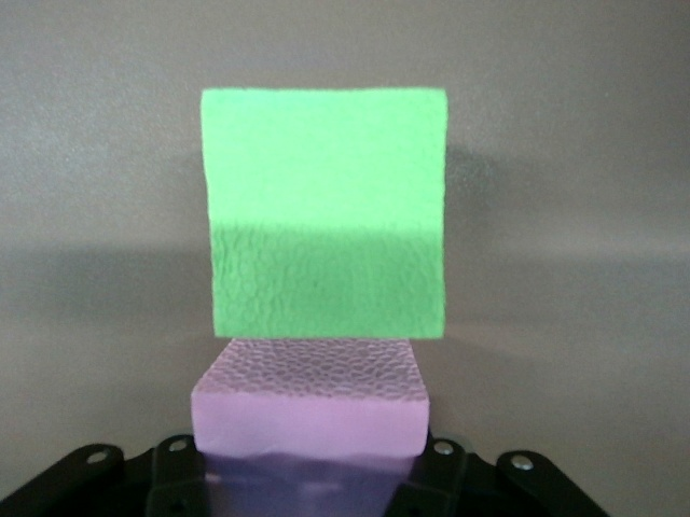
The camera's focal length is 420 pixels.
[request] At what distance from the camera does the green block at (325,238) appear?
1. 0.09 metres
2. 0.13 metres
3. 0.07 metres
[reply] 1
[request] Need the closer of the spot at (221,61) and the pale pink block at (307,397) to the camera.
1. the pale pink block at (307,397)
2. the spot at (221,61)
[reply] 1
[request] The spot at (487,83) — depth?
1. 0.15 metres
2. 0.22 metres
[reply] 1
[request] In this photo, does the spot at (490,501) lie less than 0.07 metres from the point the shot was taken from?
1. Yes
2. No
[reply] 2
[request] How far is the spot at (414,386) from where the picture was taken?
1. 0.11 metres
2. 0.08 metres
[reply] 1
